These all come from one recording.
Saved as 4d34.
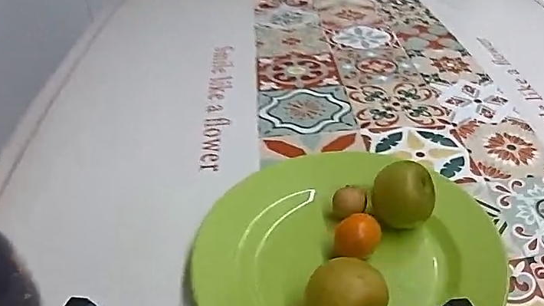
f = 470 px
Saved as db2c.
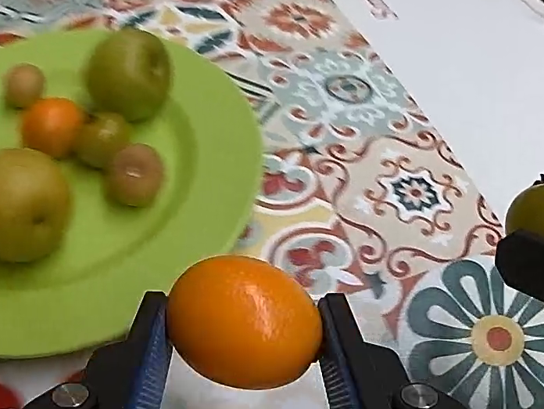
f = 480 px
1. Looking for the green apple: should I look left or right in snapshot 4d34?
right
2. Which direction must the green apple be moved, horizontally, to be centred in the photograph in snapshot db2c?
right
